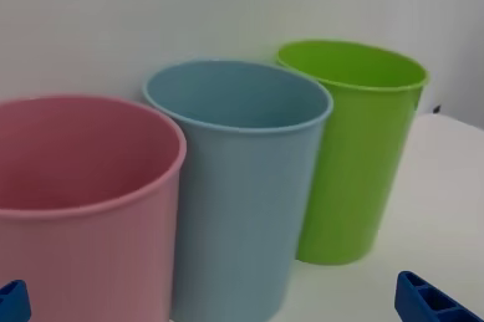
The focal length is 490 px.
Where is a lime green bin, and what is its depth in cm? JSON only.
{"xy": [375, 102], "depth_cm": 46.5}
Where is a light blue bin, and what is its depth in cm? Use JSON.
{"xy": [246, 173], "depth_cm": 38.2}
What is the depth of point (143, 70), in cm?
46.3
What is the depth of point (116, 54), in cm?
43.5
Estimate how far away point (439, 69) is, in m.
0.94
